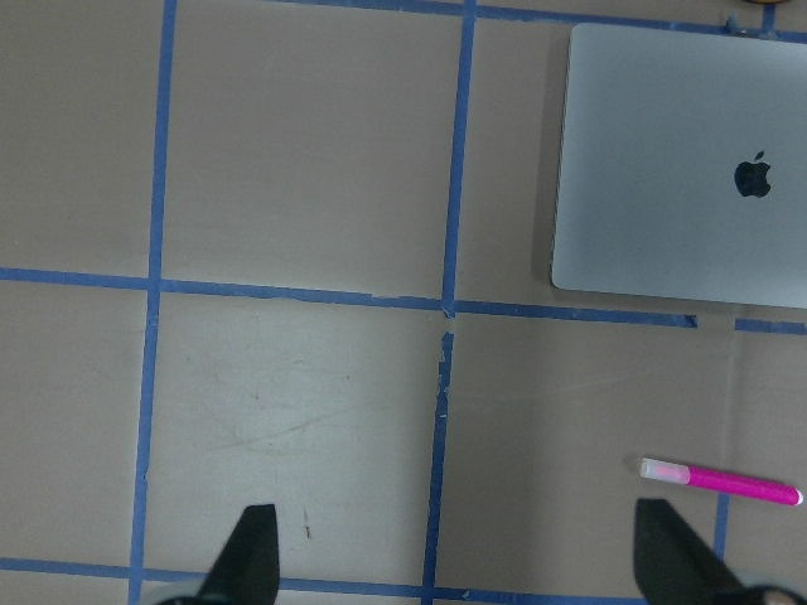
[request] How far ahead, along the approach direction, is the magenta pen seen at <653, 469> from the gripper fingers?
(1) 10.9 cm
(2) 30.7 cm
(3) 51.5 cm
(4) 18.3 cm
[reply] 2
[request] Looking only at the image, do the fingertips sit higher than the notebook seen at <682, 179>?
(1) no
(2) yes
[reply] 1
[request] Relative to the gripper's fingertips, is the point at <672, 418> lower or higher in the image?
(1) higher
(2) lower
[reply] 1
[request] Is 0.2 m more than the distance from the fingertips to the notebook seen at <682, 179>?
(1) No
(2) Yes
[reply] 1
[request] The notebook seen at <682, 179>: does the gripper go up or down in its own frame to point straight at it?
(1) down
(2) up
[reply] 2
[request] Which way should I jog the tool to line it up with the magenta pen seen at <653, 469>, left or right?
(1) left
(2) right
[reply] 2
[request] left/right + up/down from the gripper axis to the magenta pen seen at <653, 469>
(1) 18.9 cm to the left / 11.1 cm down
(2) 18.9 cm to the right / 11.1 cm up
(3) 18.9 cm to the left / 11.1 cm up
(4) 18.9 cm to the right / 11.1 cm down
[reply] 4
